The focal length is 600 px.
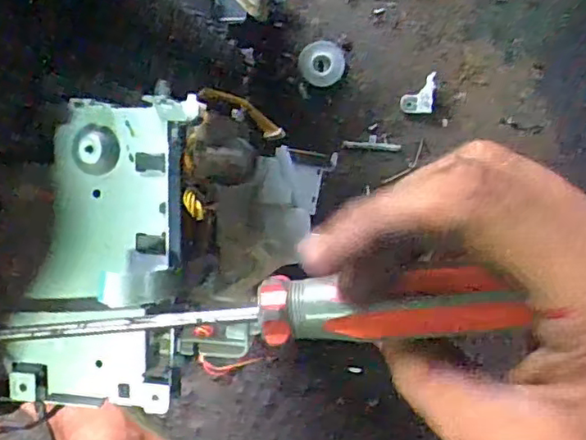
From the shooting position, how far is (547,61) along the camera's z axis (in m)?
0.57

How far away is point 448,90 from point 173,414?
16.42 inches

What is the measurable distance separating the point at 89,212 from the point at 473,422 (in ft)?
0.47

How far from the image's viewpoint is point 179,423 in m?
0.60

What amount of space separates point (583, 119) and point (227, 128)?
0.40 meters

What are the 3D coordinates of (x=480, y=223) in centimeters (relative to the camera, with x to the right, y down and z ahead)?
(4.3, 0.1, 14.0)

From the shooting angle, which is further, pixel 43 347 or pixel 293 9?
pixel 293 9

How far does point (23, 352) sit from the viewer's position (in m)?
0.22

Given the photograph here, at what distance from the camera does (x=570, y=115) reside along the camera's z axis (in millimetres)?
574

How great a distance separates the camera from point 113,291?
0.19 m

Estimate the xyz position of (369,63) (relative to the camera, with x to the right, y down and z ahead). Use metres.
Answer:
(0.073, -0.149, 0.578)

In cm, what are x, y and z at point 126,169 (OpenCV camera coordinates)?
(-5.7, -1.7, 20.7)

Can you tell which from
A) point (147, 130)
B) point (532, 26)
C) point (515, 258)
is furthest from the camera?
point (532, 26)

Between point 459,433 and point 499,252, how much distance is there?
0.06m

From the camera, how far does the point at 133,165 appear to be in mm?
207

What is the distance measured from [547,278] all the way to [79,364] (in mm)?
161

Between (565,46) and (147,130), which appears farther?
(565,46)

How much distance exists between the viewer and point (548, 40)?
565 millimetres

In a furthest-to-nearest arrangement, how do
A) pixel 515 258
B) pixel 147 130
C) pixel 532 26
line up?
pixel 532 26 → pixel 147 130 → pixel 515 258

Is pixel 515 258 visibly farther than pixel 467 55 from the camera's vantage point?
No

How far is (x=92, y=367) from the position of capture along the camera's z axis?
0.22 meters

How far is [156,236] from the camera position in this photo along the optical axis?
20.8 cm

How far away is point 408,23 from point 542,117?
0.15m
